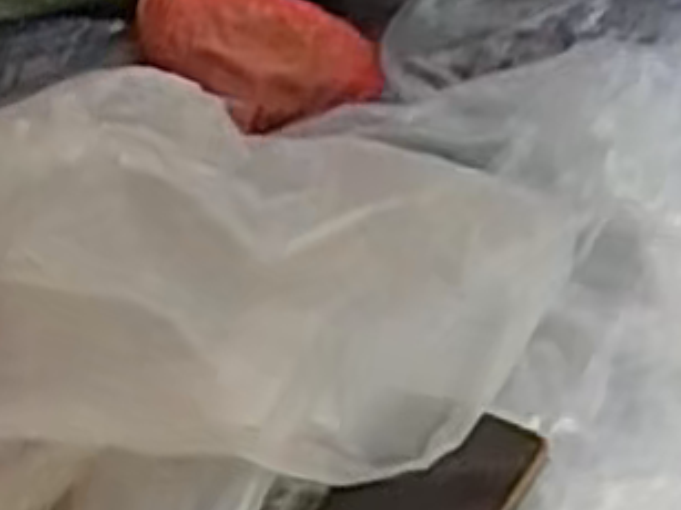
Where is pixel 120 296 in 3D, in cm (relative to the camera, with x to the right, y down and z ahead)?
(-11.0, 2.1, 77.8)

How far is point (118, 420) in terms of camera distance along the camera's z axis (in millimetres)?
762

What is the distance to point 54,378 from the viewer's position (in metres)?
0.775

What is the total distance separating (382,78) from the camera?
1109 mm

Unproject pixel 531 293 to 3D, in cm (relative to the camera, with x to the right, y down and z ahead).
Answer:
(9.1, 1.8, 79.0)

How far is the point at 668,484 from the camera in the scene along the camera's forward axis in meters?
0.755

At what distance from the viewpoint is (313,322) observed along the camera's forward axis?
0.789m

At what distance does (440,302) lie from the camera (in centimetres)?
79.4

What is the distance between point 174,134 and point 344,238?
0.335 ft

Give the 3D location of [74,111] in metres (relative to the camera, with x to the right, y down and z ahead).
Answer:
(-0.142, -0.077, 0.819)

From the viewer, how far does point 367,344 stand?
785mm

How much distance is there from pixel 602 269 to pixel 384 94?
0.253 meters

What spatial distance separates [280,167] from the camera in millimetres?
794

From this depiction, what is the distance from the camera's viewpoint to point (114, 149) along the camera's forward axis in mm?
804

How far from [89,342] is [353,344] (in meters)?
0.131

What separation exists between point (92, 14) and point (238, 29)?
0.507 feet

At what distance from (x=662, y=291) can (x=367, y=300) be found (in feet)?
0.604
